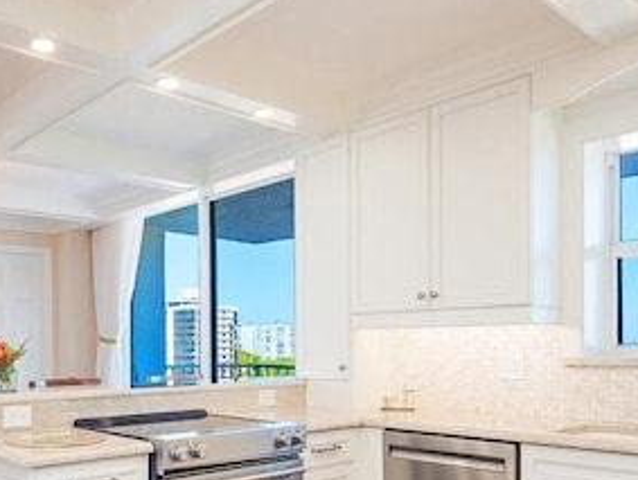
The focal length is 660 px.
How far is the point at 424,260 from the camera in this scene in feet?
10.8

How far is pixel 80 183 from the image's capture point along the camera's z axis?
16.9ft

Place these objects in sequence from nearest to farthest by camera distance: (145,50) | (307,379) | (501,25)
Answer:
(145,50), (501,25), (307,379)

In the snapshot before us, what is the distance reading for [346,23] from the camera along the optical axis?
2926 mm

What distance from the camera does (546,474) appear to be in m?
2.58

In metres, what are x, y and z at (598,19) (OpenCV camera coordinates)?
(0.94, -0.75, 2.79)

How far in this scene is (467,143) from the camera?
3262 millimetres

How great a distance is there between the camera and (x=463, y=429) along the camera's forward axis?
9.11ft

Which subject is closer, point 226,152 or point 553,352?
point 553,352

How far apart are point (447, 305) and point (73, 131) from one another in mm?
2385

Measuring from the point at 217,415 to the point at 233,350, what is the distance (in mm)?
1755

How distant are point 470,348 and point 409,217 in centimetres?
74

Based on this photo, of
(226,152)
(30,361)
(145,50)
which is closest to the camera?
(145,50)

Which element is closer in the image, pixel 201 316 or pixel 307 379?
pixel 307 379

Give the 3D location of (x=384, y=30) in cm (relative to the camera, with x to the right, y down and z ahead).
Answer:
(23, -84, 302)

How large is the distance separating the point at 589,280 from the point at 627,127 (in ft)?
2.14

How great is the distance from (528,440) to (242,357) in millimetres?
2427

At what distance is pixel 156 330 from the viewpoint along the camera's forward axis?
18.0ft

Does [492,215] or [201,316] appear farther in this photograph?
[201,316]

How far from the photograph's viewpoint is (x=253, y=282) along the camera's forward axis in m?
4.69

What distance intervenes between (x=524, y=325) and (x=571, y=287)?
0.29 m

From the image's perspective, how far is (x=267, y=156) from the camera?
14.1ft

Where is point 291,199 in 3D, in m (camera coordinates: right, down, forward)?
(-0.22, -0.25, 4.66)
